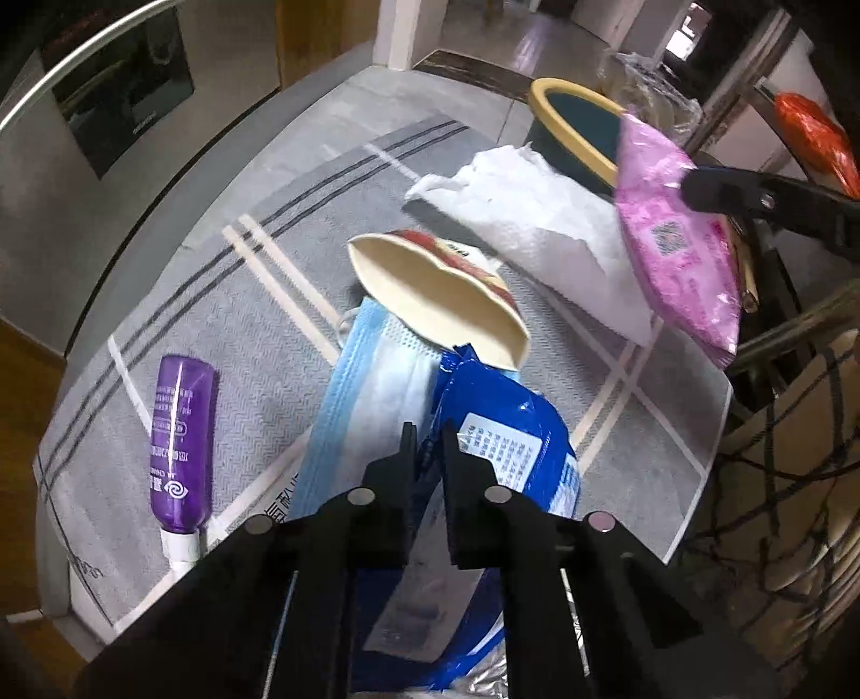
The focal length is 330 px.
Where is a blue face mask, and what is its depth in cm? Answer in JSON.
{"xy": [371, 387], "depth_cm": 14.5}
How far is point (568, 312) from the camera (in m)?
0.211
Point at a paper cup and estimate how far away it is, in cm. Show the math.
Pixel: (430, 291)
Opposite edges: (352, 238), (528, 351)
Apparent size = √((528 − 352)² + (351 − 238)²) = 209 px
True size ≈ 10.5 cm
Distance = focal length × true size ÷ apparent size = 330 × 10.5 ÷ 209 = 16.6 cm
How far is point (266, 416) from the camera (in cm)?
16.1
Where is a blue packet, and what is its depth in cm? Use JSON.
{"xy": [506, 425], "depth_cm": 12.8}
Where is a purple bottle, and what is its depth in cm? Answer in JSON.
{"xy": [180, 436], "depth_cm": 12.4}
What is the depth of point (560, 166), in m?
0.256
